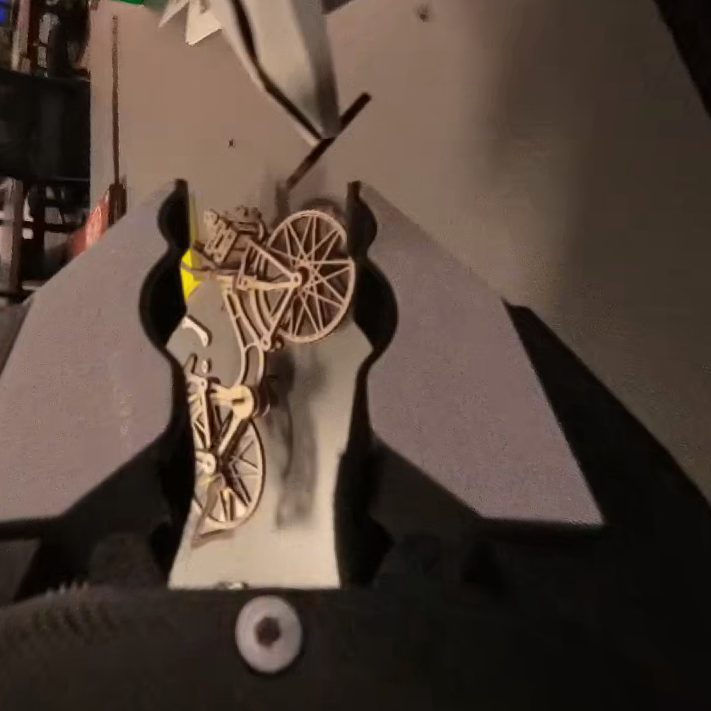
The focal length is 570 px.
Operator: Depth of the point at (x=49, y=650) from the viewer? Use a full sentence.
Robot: The distance between the camera and the point at (x=49, y=650) comes out to 52 millimetres.
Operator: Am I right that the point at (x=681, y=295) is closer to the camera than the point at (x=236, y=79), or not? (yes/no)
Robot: Yes.
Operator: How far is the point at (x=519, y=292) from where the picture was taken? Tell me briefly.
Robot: The depth of the point at (x=519, y=292) is 196 millimetres.
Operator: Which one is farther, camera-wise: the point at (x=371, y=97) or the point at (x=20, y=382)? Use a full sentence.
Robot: In this photo, of the point at (x=371, y=97) and the point at (x=20, y=382), the more distant one is the point at (x=371, y=97).
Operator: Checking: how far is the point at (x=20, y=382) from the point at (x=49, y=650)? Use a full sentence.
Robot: A string stretched from the point at (x=20, y=382) to the point at (x=49, y=650) would measure 38 millimetres.
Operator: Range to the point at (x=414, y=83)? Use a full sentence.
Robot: Seen from the camera, the point at (x=414, y=83) lies at a depth of 228 millimetres.
